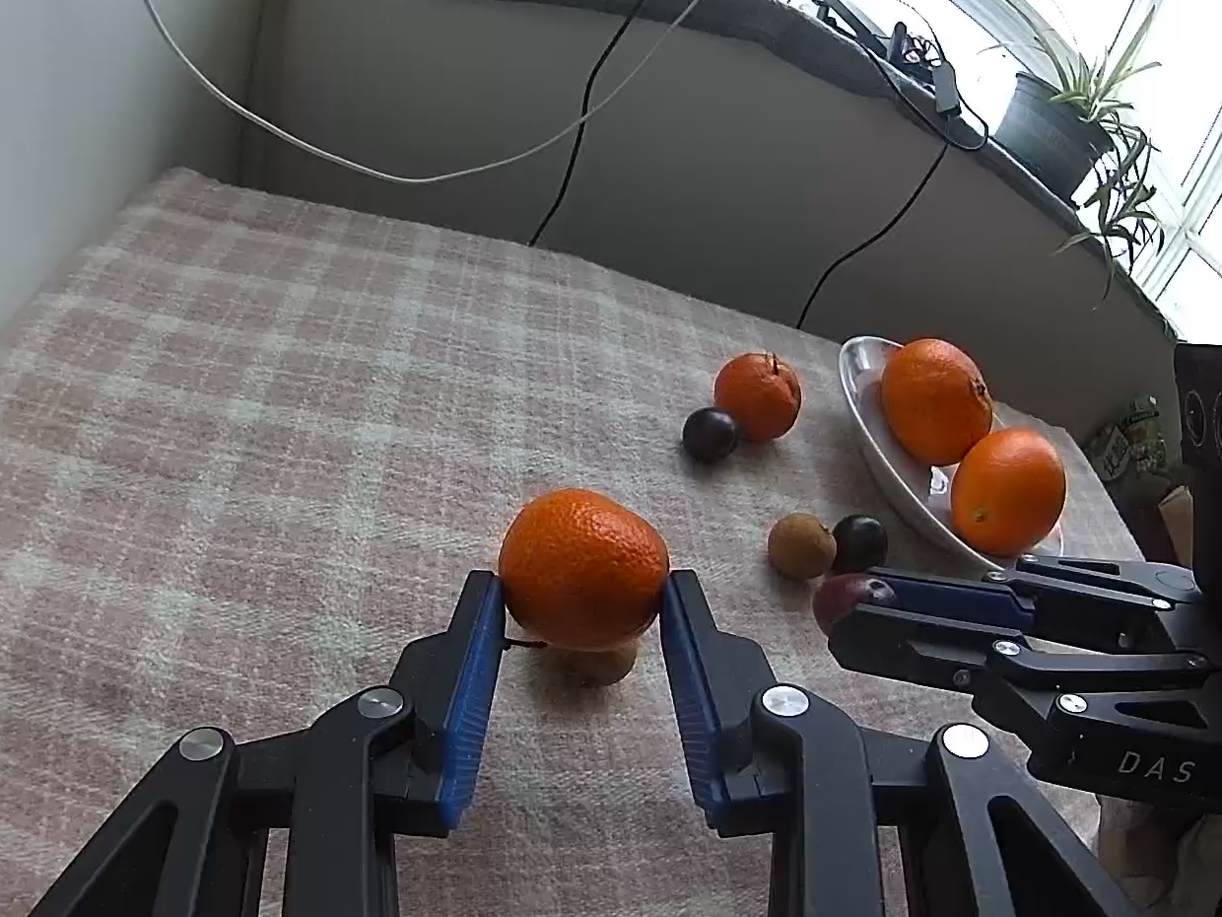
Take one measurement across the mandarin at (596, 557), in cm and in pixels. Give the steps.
Real size ~ 3.2 cm
Opposite edges: (542, 640), (629, 509)
Size in pixels = sqrt((629 - 542)**2 + (640 - 509)**2) = 157 px
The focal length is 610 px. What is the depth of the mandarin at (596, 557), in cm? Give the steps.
Distance from the camera = focal length * real size / size in pixels = 610 * 3.2 / 157 = 12.4 cm
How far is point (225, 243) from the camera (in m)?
0.243
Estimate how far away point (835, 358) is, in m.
0.383
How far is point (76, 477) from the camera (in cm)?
14.1
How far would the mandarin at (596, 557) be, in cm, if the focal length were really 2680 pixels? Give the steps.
Distance from the camera = focal length * real size / size in pixels = 2680 * 3.2 / 157 = 54.6 cm
